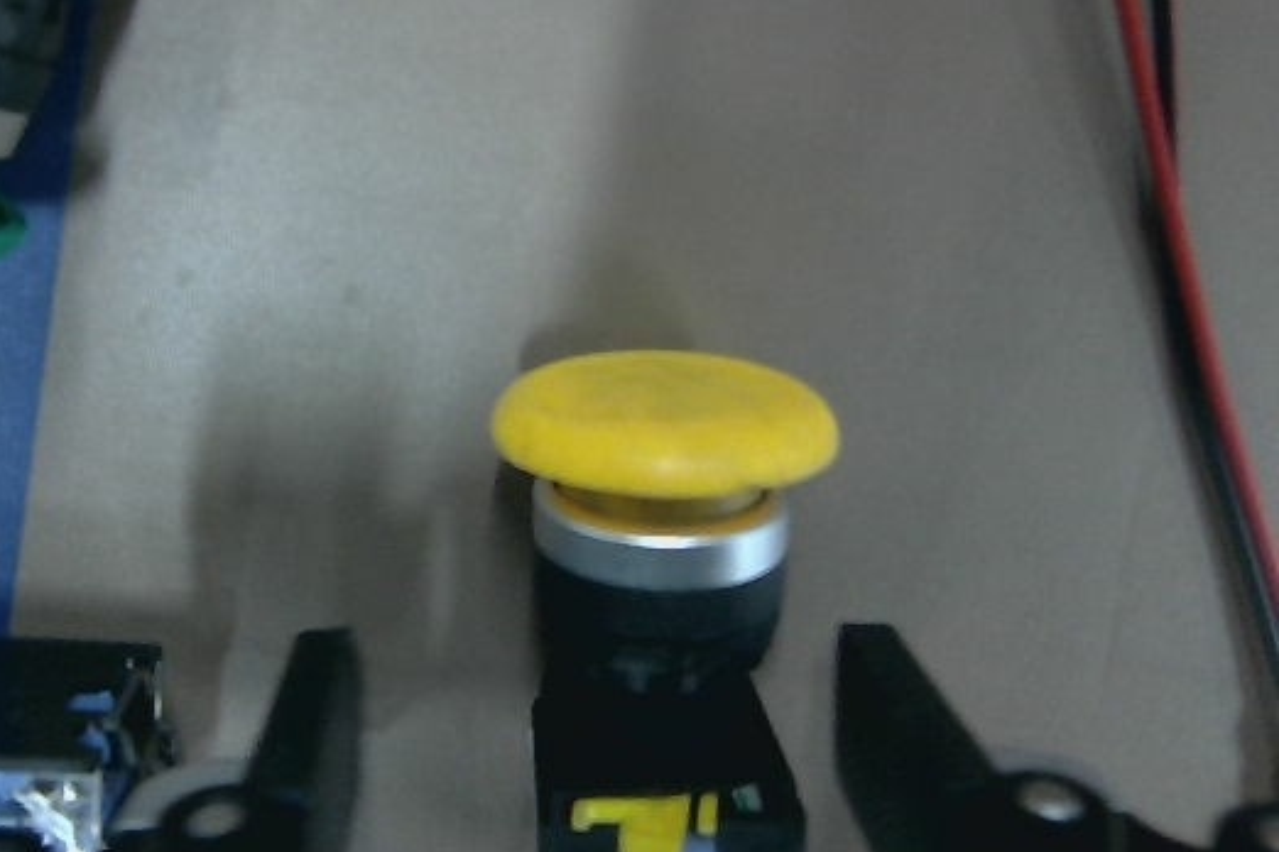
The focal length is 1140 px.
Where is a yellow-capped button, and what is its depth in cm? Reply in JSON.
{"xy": [618, 422], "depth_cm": 11.9}
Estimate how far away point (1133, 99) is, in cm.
14.4
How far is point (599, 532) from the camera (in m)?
0.12
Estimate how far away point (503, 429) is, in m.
0.13
